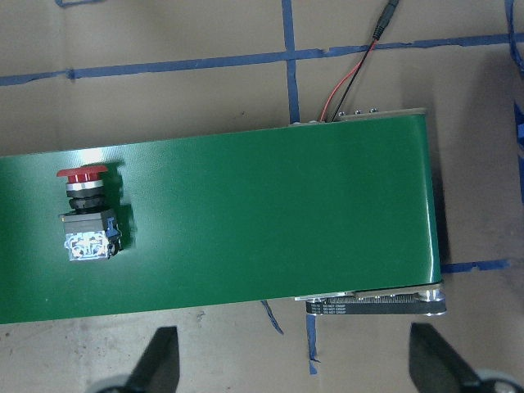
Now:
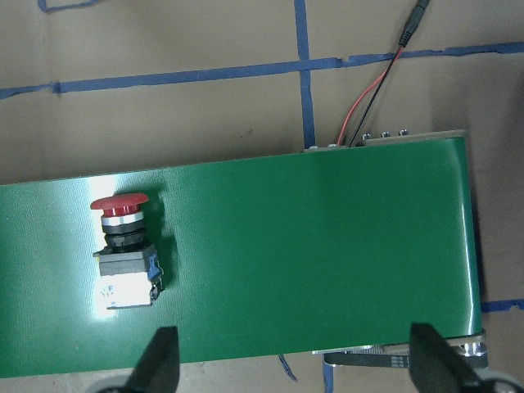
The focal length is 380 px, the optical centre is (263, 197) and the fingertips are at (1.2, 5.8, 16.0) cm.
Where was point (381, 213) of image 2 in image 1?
[353, 179]
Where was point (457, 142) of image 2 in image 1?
[419, 118]
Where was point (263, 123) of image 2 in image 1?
[253, 105]
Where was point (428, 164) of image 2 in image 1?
[393, 136]
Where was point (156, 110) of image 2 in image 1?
[159, 94]
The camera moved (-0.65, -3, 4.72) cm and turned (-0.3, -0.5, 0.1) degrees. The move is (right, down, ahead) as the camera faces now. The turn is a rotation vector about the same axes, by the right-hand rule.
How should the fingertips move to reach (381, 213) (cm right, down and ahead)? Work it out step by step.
In image 1: (353, 179)
Lens distortion: small
Without the rotation = (353, 179) rotated by (0.3, 0.5, -0.1) degrees = (357, 177)
Disparity in y = 177 - 213 = -36 px
Pixels from centre = 177 - 197 = -20 px
Depth = (focal length * move down - pixels from centre * move ahead) / disparity = (380 * (-3) - (-20) * 4.72) / (-36) = (-1140 - (-94.4)) / (-36) = -1045.6 / (-36) = 29.0 cm
Right of the camera = (x - centre x) * depth / focal length = (381 - 263) * 29.0 / 380 = 9.0 cm
Down from the camera = (y - centre y) * depth / focal length = (213 - 197) * 29.0 / 380 = 1.2 cm
From the fingertips = (right, down, depth) - fingertips = (9.0, 1.2, 29.0) - (1.2, 5.8, 16.0) = (7.8, -4.6, 13.0) cm
Would the fingertips close on that exact spot? no
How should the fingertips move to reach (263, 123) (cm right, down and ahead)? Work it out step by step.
In image 1: (253, 105)
Lens distortion: small
Without the rotation = (253, 105) rotated by (0.3, 0.5, -0.1) degrees = (256, 103)
Disparity in y = 103 - 123 = -20 px
Pixels from centre = 103 - 197 = -94 px
Depth = (focal length * move down - pixels from centre * move ahead) / disparity = (380 * (-3) - (-94) * 4.72) / (-20) = (-1140 - (-443.68)) / (-20) = -696.32 / (-20) = 34.8 cm
Right of the camera = (x - centre x) * depth / focal length = (263 - 263) * 34.8 / 380 = 0.0 cm
Down from the camera = (y - centre y) * depth / focal length = (123 - 197) * 34.8 / 380 = -6.8 cm
From the fingertips = (right, down, depth) - fingertips = (0.0, -6.8, 34.8) - (1.2, 5.8, 16.0) = (-1.2, -12.6, 18.8) cm
Would the fingertips close on that exact spot? no
